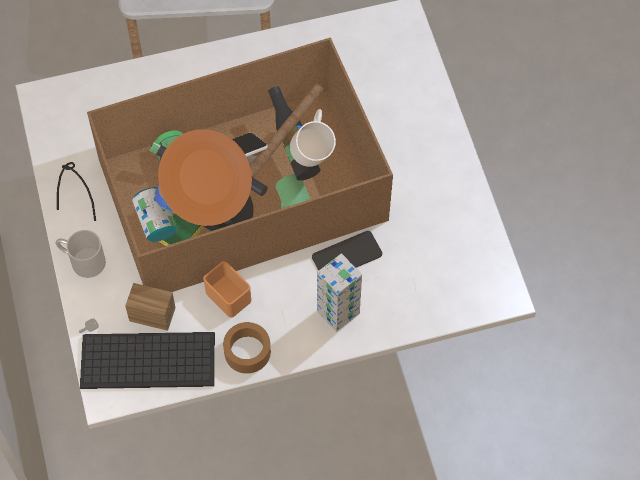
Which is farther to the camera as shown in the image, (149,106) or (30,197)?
(30,197)

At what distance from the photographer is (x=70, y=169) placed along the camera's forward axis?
143.20 inches

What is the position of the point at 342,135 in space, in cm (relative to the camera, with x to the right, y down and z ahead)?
(5.5, -25.6, 368.4)

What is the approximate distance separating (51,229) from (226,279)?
1.443 ft

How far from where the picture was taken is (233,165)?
3376mm

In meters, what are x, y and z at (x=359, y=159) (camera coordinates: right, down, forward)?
(0.096, -0.196, 3.652)

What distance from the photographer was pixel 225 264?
3452 millimetres

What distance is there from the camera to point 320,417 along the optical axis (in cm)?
414.1

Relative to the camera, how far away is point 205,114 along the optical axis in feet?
11.94

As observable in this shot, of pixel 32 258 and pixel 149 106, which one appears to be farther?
pixel 32 258

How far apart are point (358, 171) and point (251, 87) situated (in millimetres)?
328

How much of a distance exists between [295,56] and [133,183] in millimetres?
496

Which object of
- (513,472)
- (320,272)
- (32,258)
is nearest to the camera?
(320,272)

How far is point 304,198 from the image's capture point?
349.8cm

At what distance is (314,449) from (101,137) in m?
1.10

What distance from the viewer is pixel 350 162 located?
3.65m

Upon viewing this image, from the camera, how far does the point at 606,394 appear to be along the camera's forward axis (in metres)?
4.17
